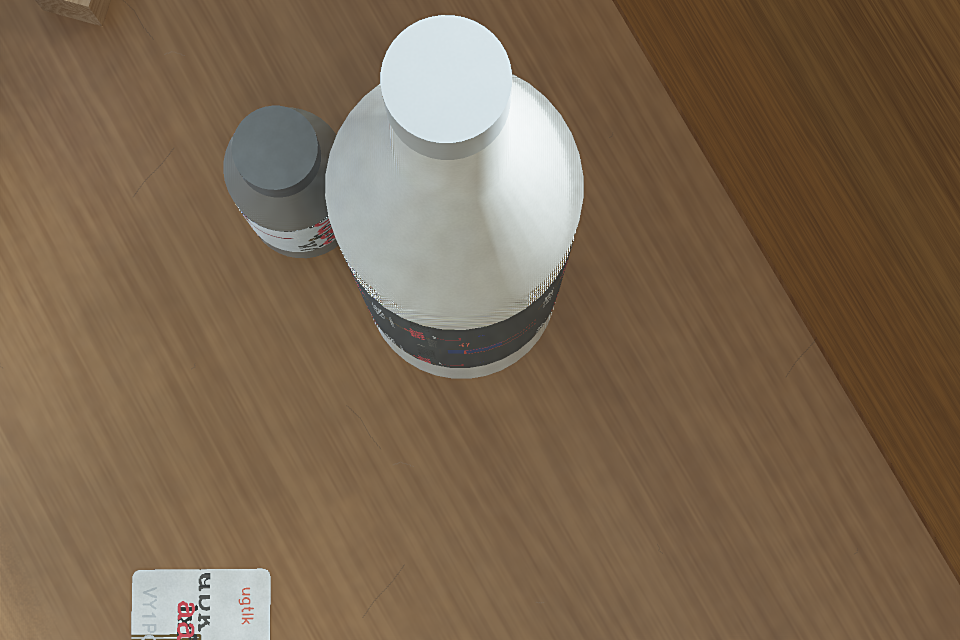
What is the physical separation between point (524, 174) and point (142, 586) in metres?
0.291

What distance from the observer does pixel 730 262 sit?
69.2cm

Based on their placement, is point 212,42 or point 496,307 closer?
point 496,307

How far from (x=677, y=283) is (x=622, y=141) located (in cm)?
6.2

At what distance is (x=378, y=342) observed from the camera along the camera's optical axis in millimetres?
687

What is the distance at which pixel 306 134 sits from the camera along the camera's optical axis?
600 millimetres

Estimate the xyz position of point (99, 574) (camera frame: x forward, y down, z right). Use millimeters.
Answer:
(675, 100, -149)

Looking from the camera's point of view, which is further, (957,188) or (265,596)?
(265,596)

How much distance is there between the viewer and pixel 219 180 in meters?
0.696

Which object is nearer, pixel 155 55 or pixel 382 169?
pixel 382 169

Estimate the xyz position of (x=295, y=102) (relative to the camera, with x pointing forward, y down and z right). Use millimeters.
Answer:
(701, -88, -75)

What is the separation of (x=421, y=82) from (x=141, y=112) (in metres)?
0.334

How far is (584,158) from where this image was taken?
2.288 feet

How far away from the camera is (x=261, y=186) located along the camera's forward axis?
0.597 m

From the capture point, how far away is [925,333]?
72.7cm

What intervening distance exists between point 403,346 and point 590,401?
0.306 ft

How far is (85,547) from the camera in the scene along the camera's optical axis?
677 millimetres

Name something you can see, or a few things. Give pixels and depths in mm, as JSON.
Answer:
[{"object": "bottle", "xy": [283, 179], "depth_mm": 597}]
